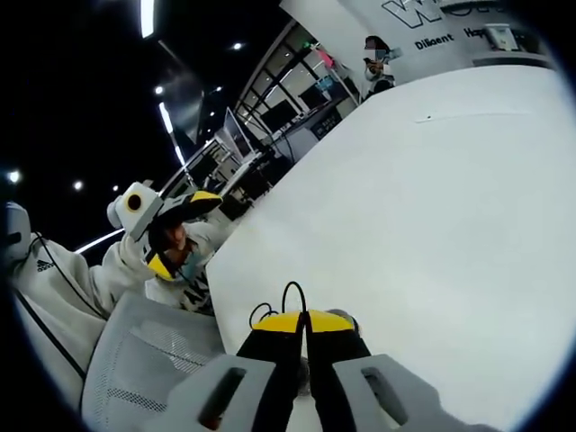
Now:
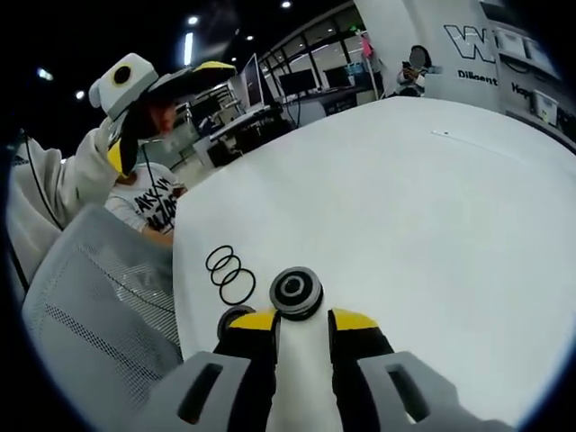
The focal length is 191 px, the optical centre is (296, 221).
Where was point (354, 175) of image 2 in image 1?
[358, 196]
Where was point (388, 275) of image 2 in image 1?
[414, 286]
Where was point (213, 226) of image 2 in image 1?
[247, 284]
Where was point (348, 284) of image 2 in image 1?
[380, 306]
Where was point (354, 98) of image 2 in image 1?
[335, 112]
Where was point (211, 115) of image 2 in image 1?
[211, 173]
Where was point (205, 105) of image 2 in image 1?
[202, 167]
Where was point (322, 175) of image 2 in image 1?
[330, 206]
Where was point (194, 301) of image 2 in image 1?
hidden
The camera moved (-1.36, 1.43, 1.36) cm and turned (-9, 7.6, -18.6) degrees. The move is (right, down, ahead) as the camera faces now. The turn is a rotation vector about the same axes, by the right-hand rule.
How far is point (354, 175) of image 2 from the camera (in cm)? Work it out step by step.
Same point in image 1: (358, 196)
Lens distortion: small
Corrected for the turn = (358, 196) rotated by (9, -7.6, 18.6) degrees = (342, 184)
Shift in x = 342 - 354 = -12 px
Pixels from centre = 342 - 296 = 46 px
Depth = (focal length · move right - pixels from centre · move ahead) / shift = (191 · (-1.36) - 46 · 1.36) / (-12) = (-259.76 - 62.56) / (-12) = -322.32 / (-12) = 26.9 cm
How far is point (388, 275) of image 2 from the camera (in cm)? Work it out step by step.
Same point in image 1: (414, 286)
Lens distortion: too large to triangulate
Depth by eye ≈ 14.0 cm
